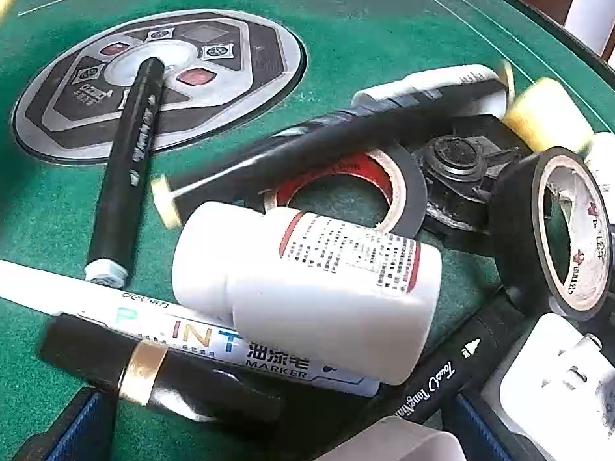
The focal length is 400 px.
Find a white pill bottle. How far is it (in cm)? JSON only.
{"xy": [318, 292], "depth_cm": 8.4}
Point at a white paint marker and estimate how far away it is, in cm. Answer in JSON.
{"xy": [181, 331], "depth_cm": 10.6}
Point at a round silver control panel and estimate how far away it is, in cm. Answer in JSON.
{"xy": [233, 85], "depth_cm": 20.0}
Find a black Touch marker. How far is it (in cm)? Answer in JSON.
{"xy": [442, 380], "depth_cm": 10.1}
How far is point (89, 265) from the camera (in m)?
0.122
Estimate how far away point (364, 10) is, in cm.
27.1
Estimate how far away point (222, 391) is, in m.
0.100
